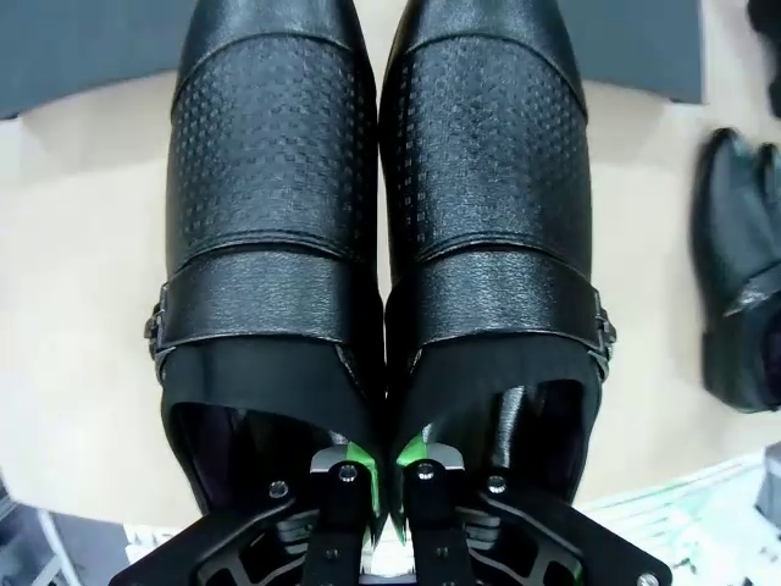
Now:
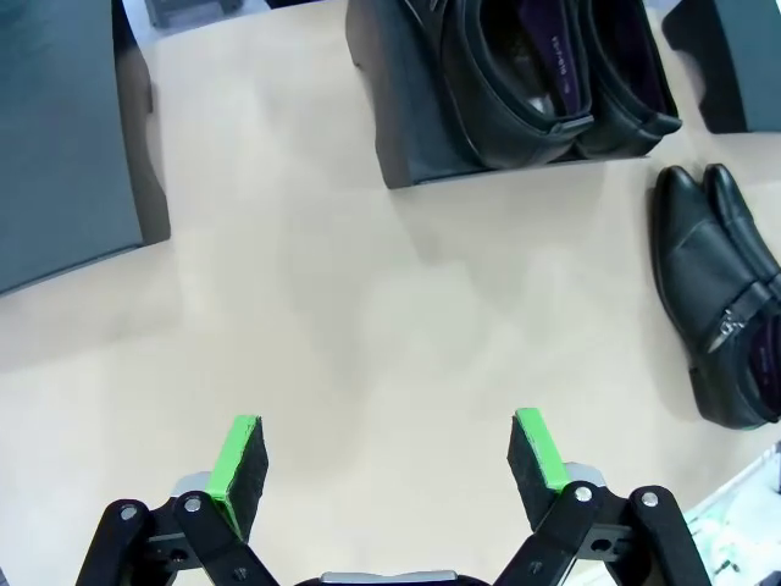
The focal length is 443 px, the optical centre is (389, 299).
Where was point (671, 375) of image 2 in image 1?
[684, 333]
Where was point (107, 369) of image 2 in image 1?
[129, 189]
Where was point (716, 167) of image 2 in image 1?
[771, 148]
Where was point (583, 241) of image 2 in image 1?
[626, 169]
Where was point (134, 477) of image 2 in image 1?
[129, 302]
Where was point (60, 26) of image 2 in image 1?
out of view
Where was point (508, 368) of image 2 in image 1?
hidden
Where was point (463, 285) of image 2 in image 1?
hidden
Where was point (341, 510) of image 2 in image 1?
hidden
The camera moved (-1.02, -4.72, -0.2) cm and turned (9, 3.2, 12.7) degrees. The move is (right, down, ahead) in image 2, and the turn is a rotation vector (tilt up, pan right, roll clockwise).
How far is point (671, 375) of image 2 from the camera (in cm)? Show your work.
In image 1: (684, 333)
Lens distortion: too large to triangulate
Estimated depth ~ 38.1 cm
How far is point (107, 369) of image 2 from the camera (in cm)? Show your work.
In image 1: (129, 189)
Lens distortion: too large to triangulate
Estimated depth ~ 30.8 cm
